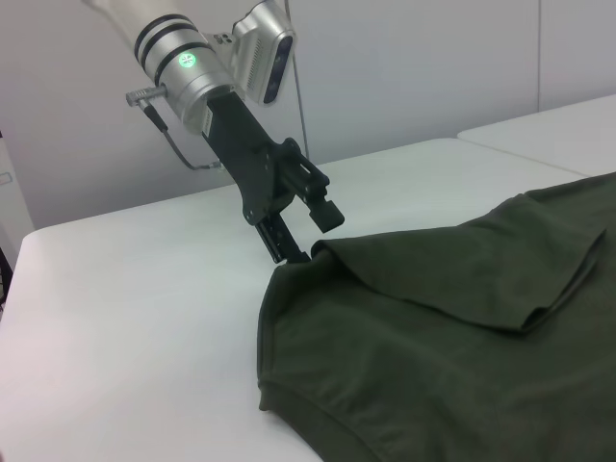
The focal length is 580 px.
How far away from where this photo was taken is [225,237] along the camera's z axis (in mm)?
625

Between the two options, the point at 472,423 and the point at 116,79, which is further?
the point at 116,79

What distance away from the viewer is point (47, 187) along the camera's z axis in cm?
79.4

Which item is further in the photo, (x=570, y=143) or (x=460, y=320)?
(x=570, y=143)

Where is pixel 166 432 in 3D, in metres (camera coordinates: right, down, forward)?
(-0.086, 0.117, 0.344)

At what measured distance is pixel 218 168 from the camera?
846mm

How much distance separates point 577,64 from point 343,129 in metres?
0.407

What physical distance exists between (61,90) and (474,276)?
22.95 inches

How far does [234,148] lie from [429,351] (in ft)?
0.768

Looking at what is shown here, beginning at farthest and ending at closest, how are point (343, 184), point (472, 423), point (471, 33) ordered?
1. point (471, 33)
2. point (343, 184)
3. point (472, 423)

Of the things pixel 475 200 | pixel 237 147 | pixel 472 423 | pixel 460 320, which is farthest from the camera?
pixel 475 200

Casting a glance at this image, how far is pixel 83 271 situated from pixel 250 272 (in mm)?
183

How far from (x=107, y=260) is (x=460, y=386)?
0.412 m

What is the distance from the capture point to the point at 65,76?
2.465 ft

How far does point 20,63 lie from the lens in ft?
2.402

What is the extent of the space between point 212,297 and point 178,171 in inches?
15.03

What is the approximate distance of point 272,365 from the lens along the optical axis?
0.391 m

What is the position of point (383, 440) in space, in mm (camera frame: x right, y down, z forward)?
(37, 110, 309)

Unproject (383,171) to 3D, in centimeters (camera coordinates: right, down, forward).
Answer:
(9.2, -7.9, 76.4)

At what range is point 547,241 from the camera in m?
0.490

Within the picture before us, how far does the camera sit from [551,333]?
0.376m

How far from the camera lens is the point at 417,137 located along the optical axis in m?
0.926

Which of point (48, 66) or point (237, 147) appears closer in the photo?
point (237, 147)
